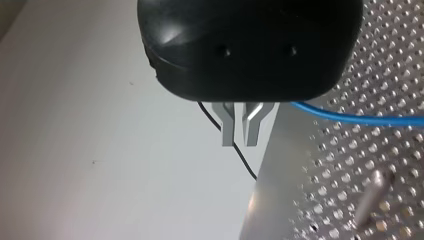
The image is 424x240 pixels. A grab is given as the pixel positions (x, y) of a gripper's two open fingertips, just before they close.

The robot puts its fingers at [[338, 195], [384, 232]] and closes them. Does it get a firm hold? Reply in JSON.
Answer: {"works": true}

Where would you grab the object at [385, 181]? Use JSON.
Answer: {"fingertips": [[346, 169], [399, 217]]}

